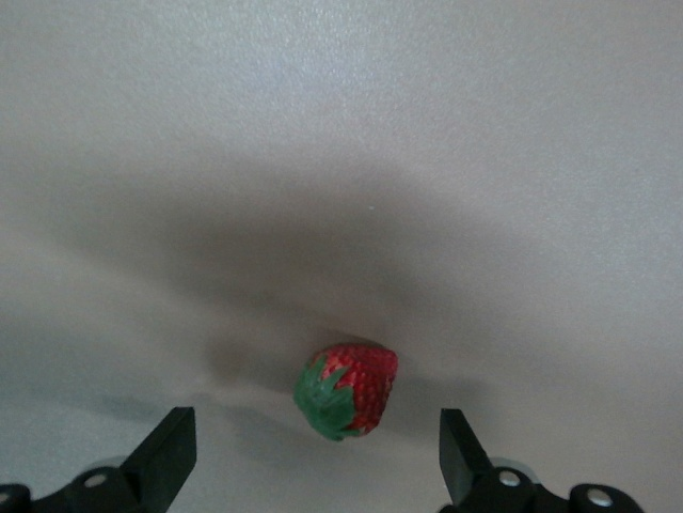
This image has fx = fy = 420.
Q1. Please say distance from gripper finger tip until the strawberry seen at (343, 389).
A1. It measures 4.0 cm.

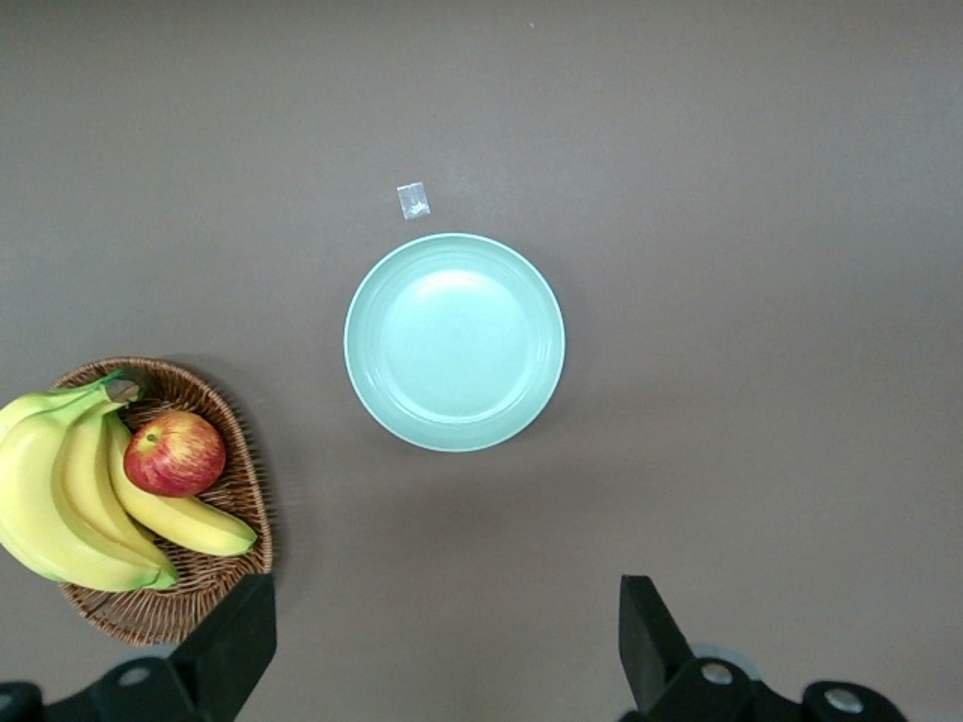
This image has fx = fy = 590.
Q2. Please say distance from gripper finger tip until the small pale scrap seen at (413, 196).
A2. It measures 43.2 cm.

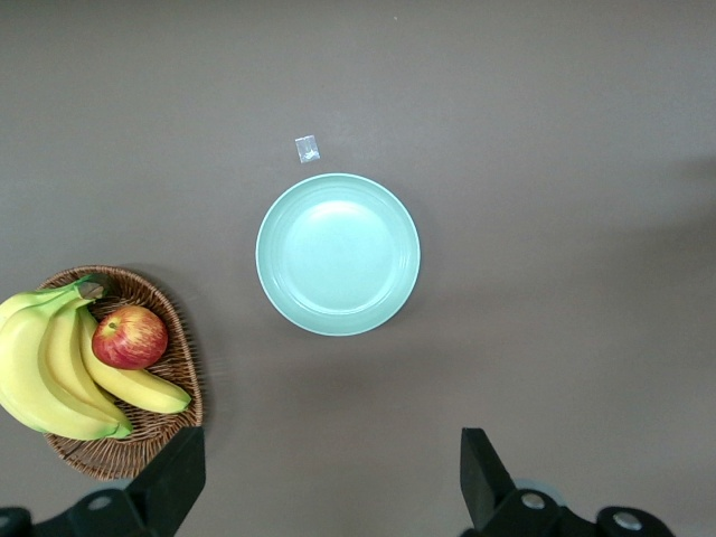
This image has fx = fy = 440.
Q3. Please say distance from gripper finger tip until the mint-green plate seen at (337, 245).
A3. It measures 39.0 cm.

